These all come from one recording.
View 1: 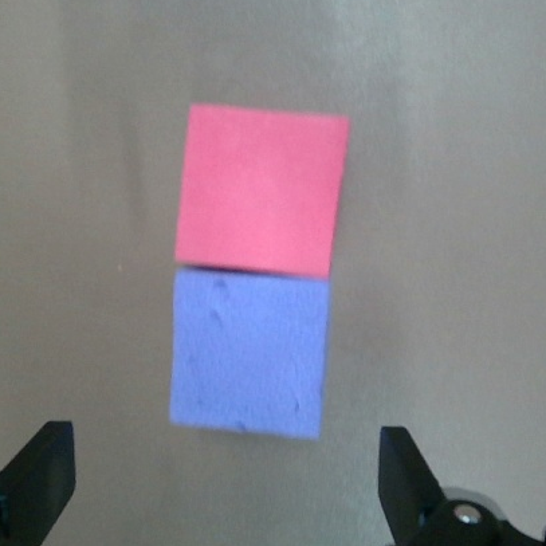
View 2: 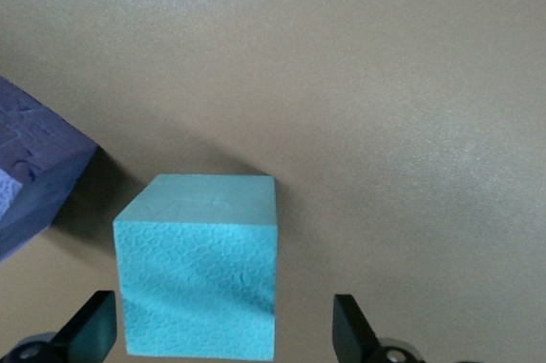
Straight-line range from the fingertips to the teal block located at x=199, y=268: 40 mm.
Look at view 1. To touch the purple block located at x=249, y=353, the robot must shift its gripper 6 mm right, 22 mm up and 36 mm forward.
